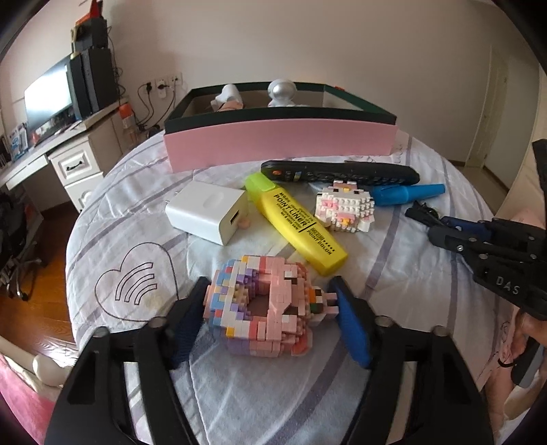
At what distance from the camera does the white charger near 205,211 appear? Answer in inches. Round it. 5 inches.
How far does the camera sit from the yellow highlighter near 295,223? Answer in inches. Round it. 5 inches.
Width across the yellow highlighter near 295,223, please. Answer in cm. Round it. 2 centimetres.
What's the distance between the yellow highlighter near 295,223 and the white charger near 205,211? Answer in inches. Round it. 2 inches.
